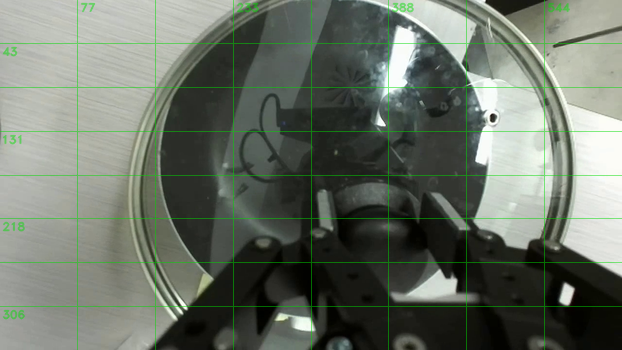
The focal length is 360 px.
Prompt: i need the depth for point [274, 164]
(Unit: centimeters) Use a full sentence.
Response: Point [274, 164] is at a depth of 21 centimeters.

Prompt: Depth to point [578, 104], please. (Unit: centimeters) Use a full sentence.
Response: The range from the camera to point [578, 104] is 135 centimeters.

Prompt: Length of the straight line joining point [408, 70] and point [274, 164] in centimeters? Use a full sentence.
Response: Point [274, 164] lies at a distance from point [408, 70] of about 9 centimeters.

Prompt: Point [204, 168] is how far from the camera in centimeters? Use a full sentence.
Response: From the viewpoint of this photo, point [204, 168] is 21 centimeters away.

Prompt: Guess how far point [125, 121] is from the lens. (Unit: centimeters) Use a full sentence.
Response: In this image, the depth of point [125, 121] is roughly 38 centimeters.

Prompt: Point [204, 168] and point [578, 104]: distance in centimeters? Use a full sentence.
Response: The distance of point [204, 168] from point [578, 104] is about 159 centimeters.

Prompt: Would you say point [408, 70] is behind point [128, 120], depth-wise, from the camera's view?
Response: no

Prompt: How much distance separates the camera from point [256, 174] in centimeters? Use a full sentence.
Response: The picture puts point [256, 174] at a depth of 21 centimeters.

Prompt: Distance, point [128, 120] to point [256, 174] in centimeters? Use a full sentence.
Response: Measured in 3D, the distance from point [128, 120] to point [256, 174] is 24 centimeters.

